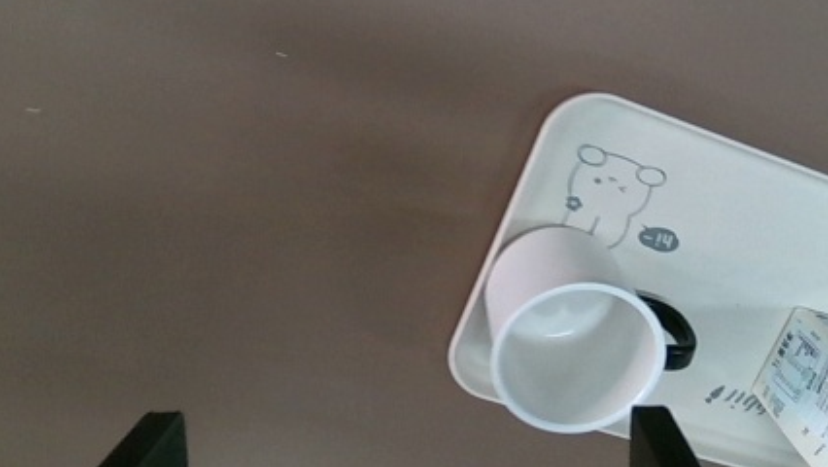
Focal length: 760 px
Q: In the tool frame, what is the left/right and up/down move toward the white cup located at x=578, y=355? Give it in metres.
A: 0.085 metres to the right, 0.103 metres down.
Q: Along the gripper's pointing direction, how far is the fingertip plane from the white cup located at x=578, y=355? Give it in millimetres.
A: 310 millimetres.
